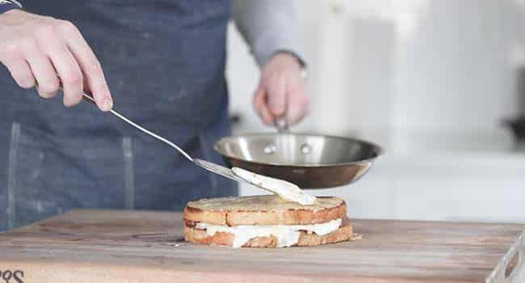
1. Quick question, how long is the pan rim at (302, 134)?
(A) 0.24 metres
(B) 0.48 metres
(C) 0.34 metres
A
2. Quick question, how long is the sandwich at (266, 217)?
(A) 0.19 metres
(B) 0.36 metres
A
3. Tell me how far into the scene the spatula at (197, 162) sits, measured from the camera.
(A) 1.01 metres
(B) 1.97 metres
(C) 0.52 metres
(D) 3.84 metres
B
4. Work out whether the pan rim at (302, 134) or the sandwich at (266, 217) is the more distant one.
(A) the sandwich
(B) the pan rim
B
